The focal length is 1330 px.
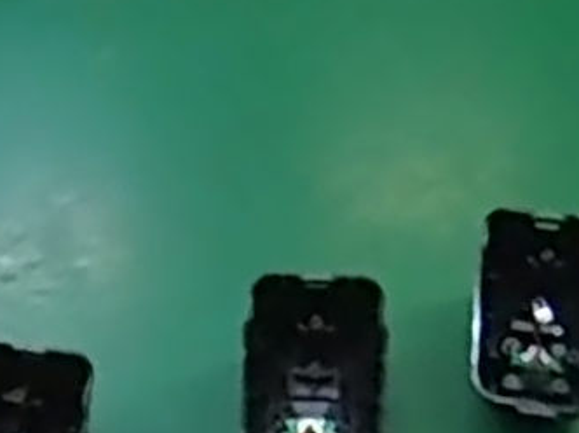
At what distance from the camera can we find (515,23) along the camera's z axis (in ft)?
3.476

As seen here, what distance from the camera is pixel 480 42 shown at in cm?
105.0

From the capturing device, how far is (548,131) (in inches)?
43.64

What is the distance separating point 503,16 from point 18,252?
628 mm

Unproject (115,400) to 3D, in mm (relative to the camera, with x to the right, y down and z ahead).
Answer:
(-58, 62, 450)

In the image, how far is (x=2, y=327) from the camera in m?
0.466

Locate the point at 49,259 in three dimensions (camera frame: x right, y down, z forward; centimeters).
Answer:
(-8.8, 1.6, 48.7)

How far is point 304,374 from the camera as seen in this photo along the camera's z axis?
17.17 inches

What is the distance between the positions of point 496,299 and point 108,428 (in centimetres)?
13.6

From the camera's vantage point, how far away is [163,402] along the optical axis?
0.452 meters

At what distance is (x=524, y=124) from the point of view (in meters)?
1.103

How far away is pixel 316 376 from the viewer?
17.16 inches

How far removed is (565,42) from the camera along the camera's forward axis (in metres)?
1.072

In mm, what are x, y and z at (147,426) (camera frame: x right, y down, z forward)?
(-47, 70, 447)
